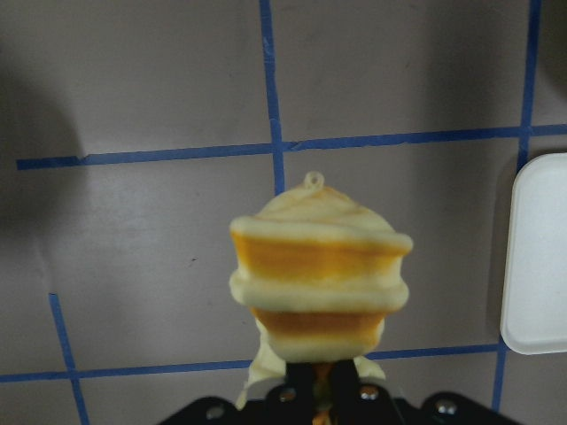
Work out how far pixel (193, 134) is from the camera's viewpoint. Tell me briefly. Answer: Pixel (193, 134) sits 38.9 cm from the camera.
Could you figure out which of pixel (50, 330) and pixel (245, 102) is farther away? Tell me briefly. Answer: When pixel (50, 330) and pixel (245, 102) are compared by camera distance, the farther is pixel (50, 330).
I'd like the distance from the camera to pixel (384, 382). Tell me briefly. Answer: The distance between the lens and pixel (384, 382) is 12.1 cm.
Give me the range from the camera to pixel (291, 153). Tell me briefly. Answer: The camera is separated from pixel (291, 153) by 39.6 cm.
distance from camera to pixel (174, 83)? Tell me briefly. Answer: The z-distance from the camera to pixel (174, 83) is 37.5 cm.
